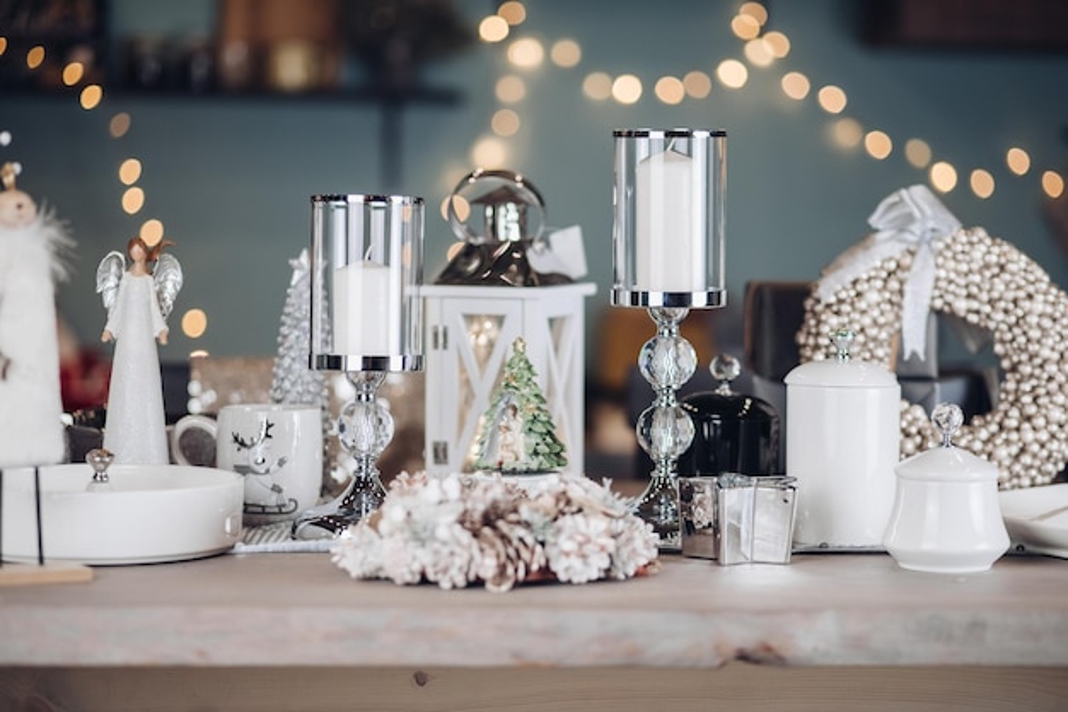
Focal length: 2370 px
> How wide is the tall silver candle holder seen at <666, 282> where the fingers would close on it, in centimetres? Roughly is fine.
8 centimetres.
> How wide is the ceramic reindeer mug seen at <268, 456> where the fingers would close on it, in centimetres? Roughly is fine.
8 centimetres.
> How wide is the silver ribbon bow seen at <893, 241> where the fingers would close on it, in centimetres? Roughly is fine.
7 centimetres.
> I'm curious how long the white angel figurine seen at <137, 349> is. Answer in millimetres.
178 millimetres.
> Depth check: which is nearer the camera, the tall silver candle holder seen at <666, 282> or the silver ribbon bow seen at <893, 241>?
The tall silver candle holder.
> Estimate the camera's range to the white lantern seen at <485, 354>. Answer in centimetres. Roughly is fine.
203 centimetres.
